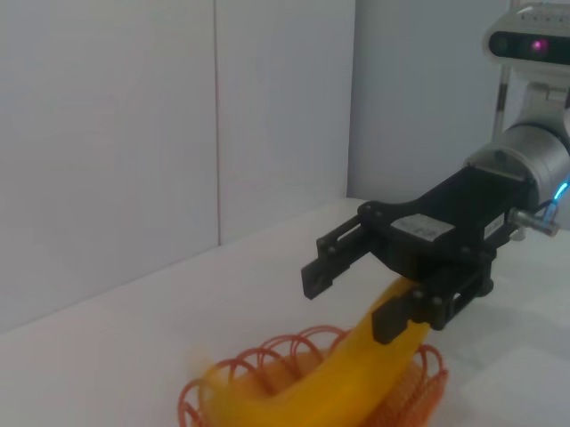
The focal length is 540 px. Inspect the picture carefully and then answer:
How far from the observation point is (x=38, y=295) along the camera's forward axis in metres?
0.505

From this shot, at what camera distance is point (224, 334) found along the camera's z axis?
0.484 metres

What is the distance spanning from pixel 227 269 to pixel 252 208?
0.149 m

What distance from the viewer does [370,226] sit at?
335mm

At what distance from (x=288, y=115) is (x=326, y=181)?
18.4cm

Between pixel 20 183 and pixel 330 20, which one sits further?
pixel 330 20

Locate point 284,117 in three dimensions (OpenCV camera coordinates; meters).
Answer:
(0.008, -0.144, 0.796)

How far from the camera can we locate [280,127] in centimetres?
78.9

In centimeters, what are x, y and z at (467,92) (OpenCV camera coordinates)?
(30.0, -19.8, 87.3)

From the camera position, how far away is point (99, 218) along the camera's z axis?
0.545 m

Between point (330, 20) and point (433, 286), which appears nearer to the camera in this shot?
point (433, 286)

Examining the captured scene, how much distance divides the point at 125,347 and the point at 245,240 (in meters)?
0.309

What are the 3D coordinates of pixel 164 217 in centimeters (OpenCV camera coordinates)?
(-13.2, 0.2, 62.3)

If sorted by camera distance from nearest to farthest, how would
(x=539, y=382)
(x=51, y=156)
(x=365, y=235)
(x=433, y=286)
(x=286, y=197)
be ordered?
(x=433, y=286), (x=365, y=235), (x=539, y=382), (x=51, y=156), (x=286, y=197)

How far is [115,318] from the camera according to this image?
515 millimetres

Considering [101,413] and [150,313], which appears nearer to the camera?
[101,413]

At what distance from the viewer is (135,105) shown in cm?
55.7

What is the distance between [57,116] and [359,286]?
0.347 m

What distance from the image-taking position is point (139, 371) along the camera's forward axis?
427 mm

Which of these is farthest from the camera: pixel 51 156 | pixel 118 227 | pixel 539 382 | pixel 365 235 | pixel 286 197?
pixel 286 197

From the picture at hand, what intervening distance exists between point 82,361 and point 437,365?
0.931 ft

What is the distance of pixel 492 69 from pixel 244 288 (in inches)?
21.33

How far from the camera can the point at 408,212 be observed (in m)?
0.338
